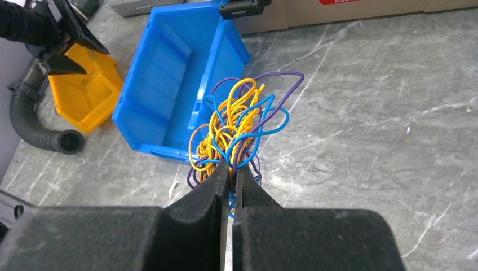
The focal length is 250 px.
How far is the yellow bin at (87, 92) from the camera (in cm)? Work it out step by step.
Physical size ≈ 16.4 cm
Edges: (64, 117), (109, 56)
Size in pixels = √((109 − 64)² + (117 − 56)²) = 76 px
Distance from the camera = focal length × physical size ÷ size in pixels = 250 × 16.4 ÷ 76 = 53.9 cm
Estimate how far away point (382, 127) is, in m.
0.34
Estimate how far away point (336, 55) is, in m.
0.39
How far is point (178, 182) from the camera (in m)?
0.43
